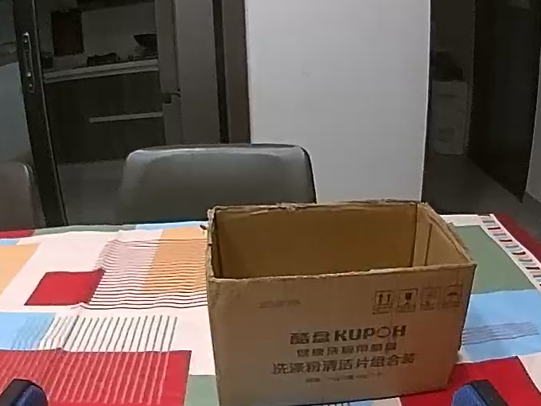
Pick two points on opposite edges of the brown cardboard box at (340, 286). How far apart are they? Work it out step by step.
Real size ≈ 20.5 cm
Edges: (338, 203), (345, 400)
Apparent size = √((345 − 338)² + (400 − 203)²) = 197 px
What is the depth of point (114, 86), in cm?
336.6
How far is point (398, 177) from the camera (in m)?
1.630
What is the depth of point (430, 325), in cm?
41.3
